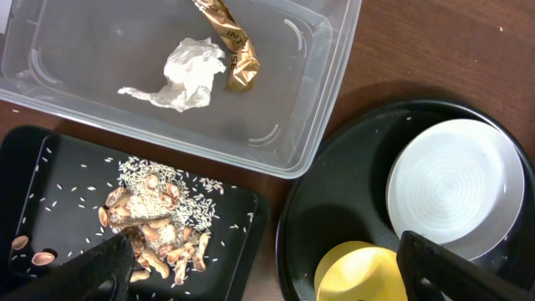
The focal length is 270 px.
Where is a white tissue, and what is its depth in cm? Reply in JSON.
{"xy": [194, 63], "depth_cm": 26.1}
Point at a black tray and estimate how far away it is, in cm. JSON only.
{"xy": [335, 213], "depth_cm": 34.7}
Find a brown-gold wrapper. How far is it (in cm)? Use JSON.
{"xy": [244, 62], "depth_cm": 28.5}
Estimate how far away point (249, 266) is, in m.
0.330
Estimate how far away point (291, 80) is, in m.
0.326
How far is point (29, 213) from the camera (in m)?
0.302
